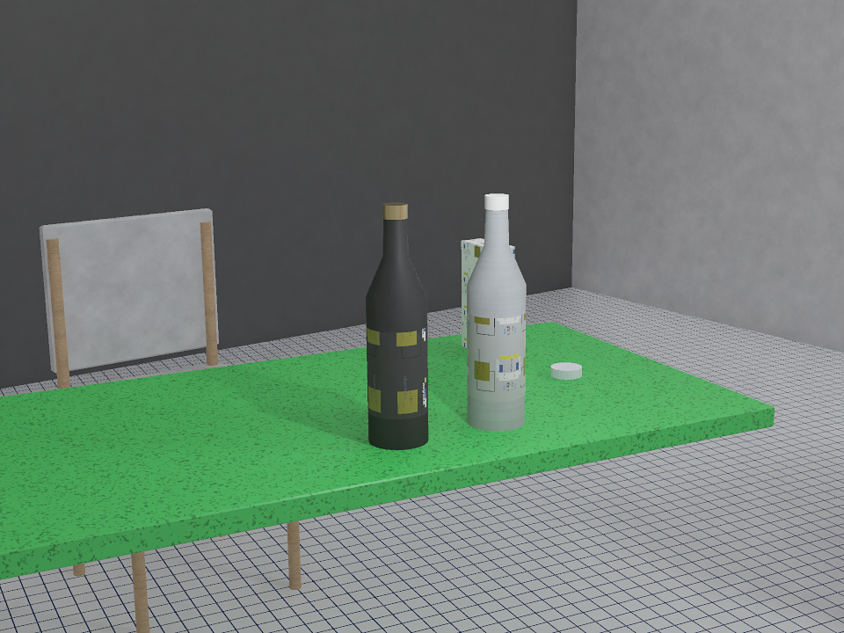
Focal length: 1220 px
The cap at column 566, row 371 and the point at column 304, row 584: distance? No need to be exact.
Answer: 1.3 m
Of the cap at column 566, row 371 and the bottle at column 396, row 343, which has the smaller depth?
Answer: the bottle
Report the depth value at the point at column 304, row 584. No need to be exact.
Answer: 2.9 m
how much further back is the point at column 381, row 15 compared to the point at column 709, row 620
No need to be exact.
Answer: 2.4 m
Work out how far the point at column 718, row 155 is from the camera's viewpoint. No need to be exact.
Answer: 5.2 m
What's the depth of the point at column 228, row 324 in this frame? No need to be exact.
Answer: 5.0 m
